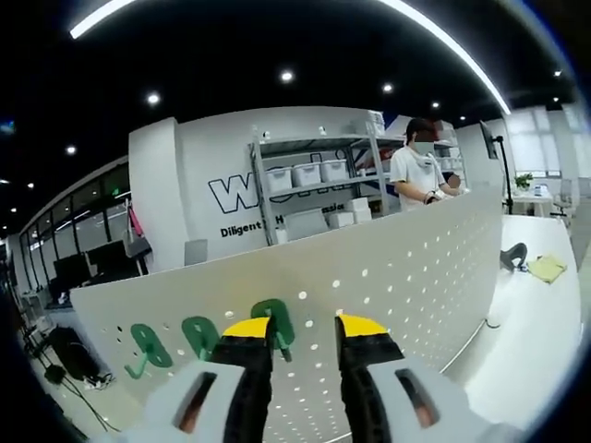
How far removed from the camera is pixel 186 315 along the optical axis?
105 millimetres

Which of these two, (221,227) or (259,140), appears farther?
(221,227)

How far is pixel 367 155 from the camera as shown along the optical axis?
289.3cm

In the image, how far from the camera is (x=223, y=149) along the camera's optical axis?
7.541 feet

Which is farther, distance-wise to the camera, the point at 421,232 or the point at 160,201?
the point at 160,201

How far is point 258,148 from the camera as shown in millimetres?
1806

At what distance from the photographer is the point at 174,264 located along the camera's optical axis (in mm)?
1965

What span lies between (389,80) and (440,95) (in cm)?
150.2

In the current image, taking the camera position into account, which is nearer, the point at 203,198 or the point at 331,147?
the point at 203,198

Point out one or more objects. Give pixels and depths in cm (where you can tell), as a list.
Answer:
- white table (536, 323)
- white perforated mounting plate (406, 277): 15.9 cm
- yellow cloth (547, 268)
- white shirt (416, 171): 126.1 cm

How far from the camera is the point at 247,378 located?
59 millimetres

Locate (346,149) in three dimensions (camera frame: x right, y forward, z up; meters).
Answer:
(0.713, 2.806, 1.193)

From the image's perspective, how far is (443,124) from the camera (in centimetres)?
332.0

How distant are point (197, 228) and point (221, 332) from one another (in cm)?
250.4

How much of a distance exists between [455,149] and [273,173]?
431.5cm

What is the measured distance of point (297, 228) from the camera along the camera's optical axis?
217.7 centimetres

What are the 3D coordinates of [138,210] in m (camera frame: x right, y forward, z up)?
(-1.982, 1.763, 0.185)

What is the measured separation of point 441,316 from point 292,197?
2.487 metres
